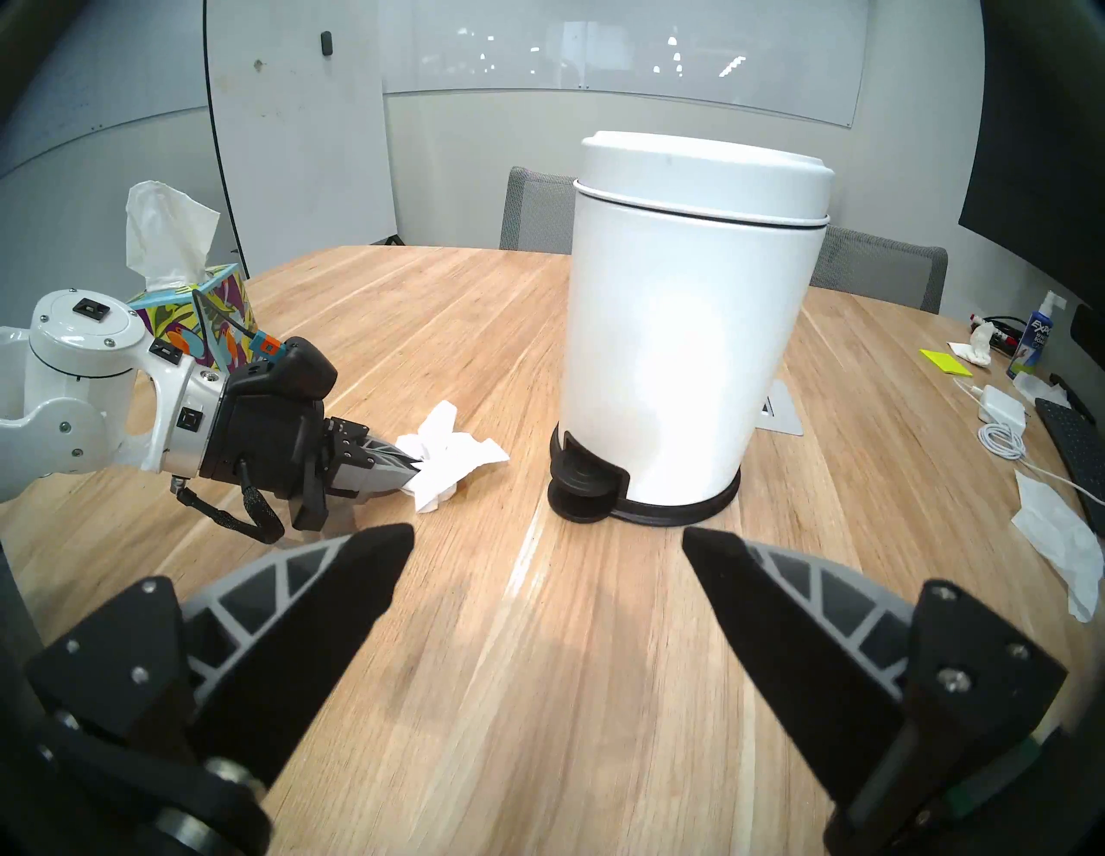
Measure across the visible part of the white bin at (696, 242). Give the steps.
Actual size ≈ 14.7 cm
Edge pixels: (567, 323), (786, 344)
Size in pixels = sqrt((786 - 567)^2 + (344 - 323)^2) = 220 px
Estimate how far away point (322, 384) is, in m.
0.276
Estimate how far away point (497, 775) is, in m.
0.196
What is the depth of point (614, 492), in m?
0.325
